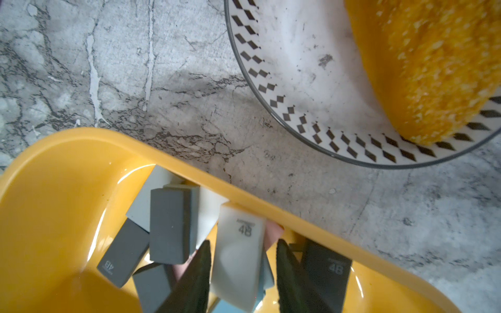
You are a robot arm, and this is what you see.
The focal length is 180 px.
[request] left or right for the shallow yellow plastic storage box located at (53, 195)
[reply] left
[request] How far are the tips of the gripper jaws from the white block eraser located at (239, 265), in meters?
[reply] 0.008 meters
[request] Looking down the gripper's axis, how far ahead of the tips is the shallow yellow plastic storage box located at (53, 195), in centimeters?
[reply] 2.1 centimeters
